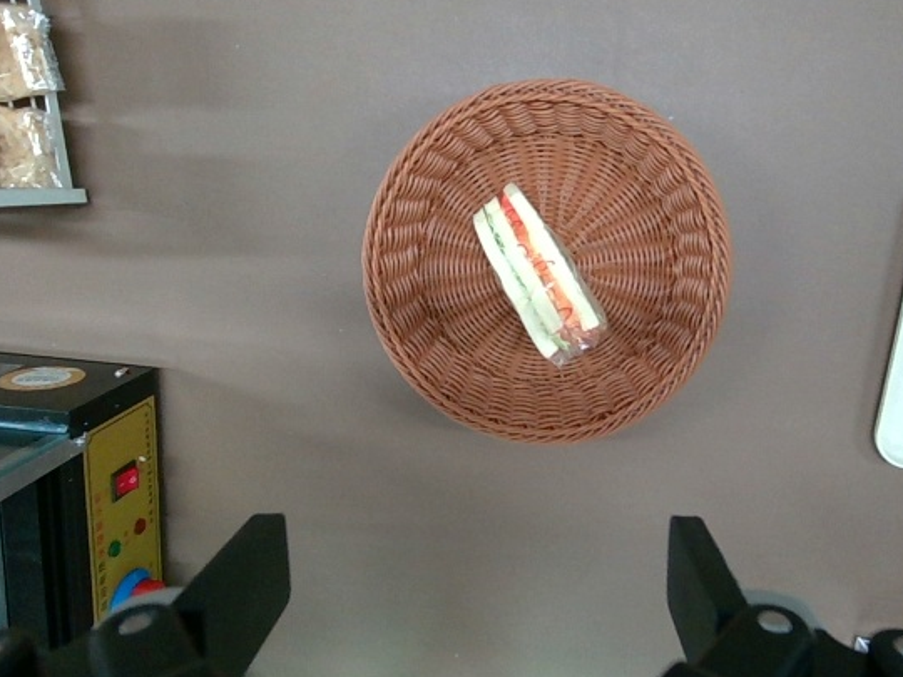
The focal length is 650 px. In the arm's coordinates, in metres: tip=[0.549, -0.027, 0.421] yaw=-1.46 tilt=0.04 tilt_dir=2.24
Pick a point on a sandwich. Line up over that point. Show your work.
Sandwich: at (539, 278)
Where the gripper would land: (526, 310)
Offset right in the image ≈ 0.010 m
Offset up in the image ≈ 0.022 m
Image right, in the arm's axes = (cos(yaw), sin(yaw)) = (cos(-1.46), sin(-1.46)) = (0.111, -0.994)
Image up, in the arm's axes = (-sin(yaw), cos(yaw)) = (0.994, 0.111)
Move = offset right × image right + offset up × image up = 0.010 × (0.111, -0.994) + 0.022 × (0.994, 0.111) = (0.023, -0.007) m
Target = tip + move = (0.549, -0.027) + (0.023, -0.007) = (0.572, -0.034) m
Length of the move = √(0.023² + (-0.007)²) = 0.024 m
Lined up to begin with (within 0.02 m)? 0.024 ≥ 0.02, so no
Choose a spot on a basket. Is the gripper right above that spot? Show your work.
Basket: at (430, 346)
Where the gripper would land: (526, 310)
Offset right in the image ≈ -0.087 m
Offset up in the image ≈ -0.047 m
Image right, in the arm's axes = (cos(yaw), sin(yaw)) = (cos(-1.46), sin(-1.46)) = (0.111, -0.994)
Image up, in the arm's axes = (-sin(yaw), cos(yaw)) = (0.994, 0.111)
Move = offset right × image right + offset up × image up = -0.087 × (0.111, -0.994) + (-0.047) × (0.994, 0.111) = (-0.056, 0.081) m
Target = tip + move = (0.549, -0.027) + (-0.056, 0.081) = (0.493, 0.054) m
Length of the move = √((-0.056)² + 0.081²) = 0.098 m
Lined up (within 0.02 m)? 0.098 ≥ 0.02, so no
